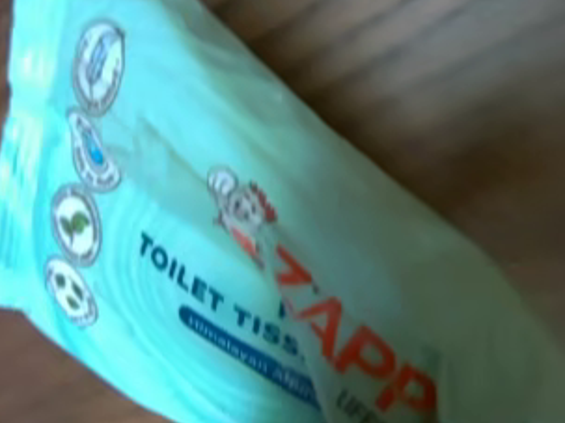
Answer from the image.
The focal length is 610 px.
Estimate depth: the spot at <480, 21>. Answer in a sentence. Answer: The estimated depth of the spot at <480, 21> from the camera is 5.5 inches.
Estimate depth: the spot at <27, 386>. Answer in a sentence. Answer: The estimated depth of the spot at <27, 386> from the camera is 7.8 inches.
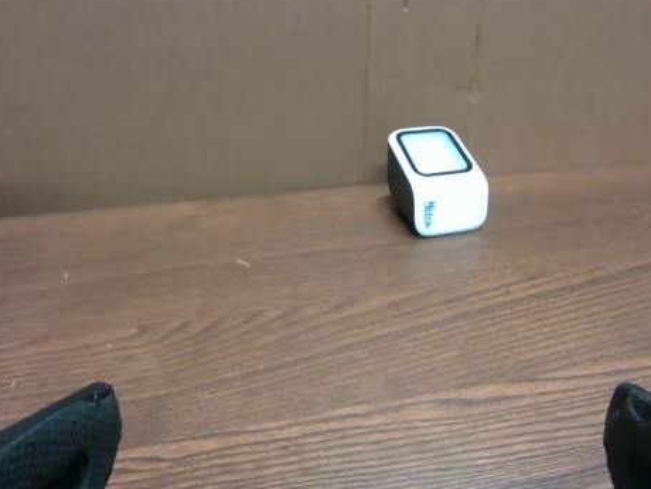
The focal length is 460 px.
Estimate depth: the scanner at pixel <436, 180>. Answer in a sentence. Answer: The estimated depth of the scanner at pixel <436, 180> from the camera is 19.3 inches.
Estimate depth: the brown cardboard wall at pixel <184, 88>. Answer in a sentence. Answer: The estimated depth of the brown cardboard wall at pixel <184, 88> from the camera is 22.1 inches.
